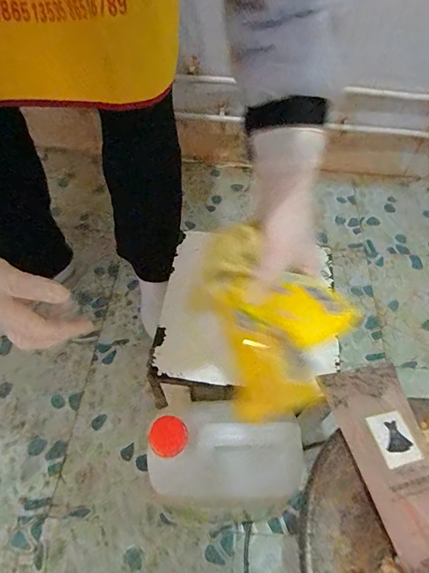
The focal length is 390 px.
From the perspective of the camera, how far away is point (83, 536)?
2.135ft

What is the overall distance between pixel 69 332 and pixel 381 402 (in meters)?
0.318

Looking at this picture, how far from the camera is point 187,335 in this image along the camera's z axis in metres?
0.548

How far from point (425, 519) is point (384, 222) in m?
0.865

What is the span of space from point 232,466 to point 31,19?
0.631 m

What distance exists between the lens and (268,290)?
12.88 inches

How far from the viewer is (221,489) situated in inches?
18.38

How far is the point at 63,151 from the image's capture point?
1144 mm

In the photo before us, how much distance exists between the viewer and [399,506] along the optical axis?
32.9cm

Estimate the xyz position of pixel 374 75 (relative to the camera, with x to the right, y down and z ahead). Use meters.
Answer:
(0.371, -0.490, 0.853)

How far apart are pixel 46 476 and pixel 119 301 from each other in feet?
1.173

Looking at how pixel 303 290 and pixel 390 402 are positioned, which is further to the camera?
pixel 390 402

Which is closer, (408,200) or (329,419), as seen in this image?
(329,419)

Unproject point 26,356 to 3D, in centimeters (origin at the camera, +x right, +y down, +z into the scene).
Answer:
(-38.3, 14.0, 82.1)

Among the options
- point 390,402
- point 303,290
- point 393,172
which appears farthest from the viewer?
point 393,172

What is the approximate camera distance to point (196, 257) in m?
0.619

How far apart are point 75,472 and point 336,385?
0.514 m

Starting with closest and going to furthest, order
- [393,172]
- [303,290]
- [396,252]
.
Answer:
1. [303,290]
2. [396,252]
3. [393,172]

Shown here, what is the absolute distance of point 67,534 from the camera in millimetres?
652

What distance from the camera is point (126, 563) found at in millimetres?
632

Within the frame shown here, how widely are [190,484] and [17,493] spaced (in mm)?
386

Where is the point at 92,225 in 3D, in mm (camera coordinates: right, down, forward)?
(-326, -167, 1047)

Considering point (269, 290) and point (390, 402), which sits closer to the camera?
point (269, 290)
